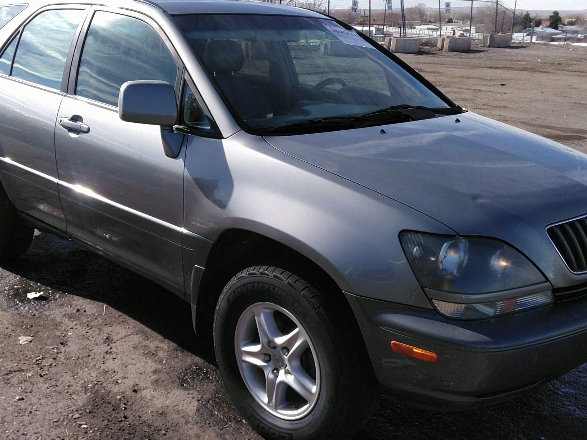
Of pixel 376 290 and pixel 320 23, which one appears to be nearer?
pixel 376 290

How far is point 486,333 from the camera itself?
8.05 ft

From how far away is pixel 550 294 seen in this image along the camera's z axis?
8.65ft

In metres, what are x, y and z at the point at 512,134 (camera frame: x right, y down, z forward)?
(1.12, -0.44, 3.68)

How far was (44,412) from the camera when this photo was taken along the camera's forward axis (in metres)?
3.17

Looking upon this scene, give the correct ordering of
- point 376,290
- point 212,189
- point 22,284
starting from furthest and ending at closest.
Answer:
point 22,284, point 212,189, point 376,290

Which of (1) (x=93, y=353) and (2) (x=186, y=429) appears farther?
(1) (x=93, y=353)

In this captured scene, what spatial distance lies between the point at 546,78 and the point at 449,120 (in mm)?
19204

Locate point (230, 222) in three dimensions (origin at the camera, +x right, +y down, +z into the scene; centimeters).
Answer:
(-27, 1, 297)

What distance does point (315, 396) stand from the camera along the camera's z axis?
2.79 m

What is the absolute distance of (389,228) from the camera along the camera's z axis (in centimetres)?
255

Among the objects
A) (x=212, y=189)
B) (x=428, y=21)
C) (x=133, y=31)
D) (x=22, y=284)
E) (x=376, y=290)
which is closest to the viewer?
(x=376, y=290)

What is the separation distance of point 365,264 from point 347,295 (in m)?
0.14

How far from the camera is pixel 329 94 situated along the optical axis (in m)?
3.66

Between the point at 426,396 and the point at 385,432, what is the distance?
711mm

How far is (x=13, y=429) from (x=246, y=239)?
1.32 metres

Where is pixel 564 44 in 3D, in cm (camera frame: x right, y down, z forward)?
(1790, -1165, 4758)

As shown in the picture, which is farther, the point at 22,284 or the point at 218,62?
the point at 22,284

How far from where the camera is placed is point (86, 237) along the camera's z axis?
393 cm

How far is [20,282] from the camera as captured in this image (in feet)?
15.3

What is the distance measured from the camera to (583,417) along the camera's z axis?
11.0 ft

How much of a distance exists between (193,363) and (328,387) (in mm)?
1208

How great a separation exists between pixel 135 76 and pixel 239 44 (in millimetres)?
562
